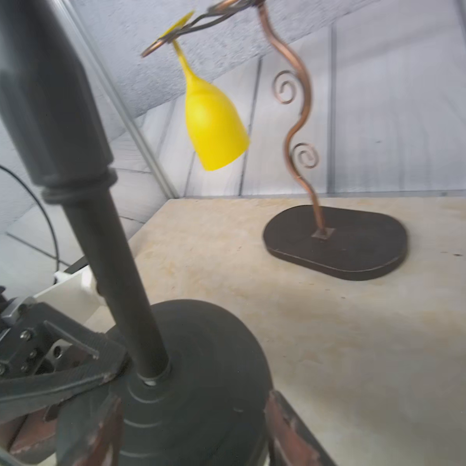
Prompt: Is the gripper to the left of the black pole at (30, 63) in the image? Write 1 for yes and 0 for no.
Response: 0

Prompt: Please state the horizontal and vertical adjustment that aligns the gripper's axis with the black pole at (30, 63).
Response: 3.7cm to the left, 9.6cm up

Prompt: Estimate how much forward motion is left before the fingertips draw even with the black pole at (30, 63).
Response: 0.6cm

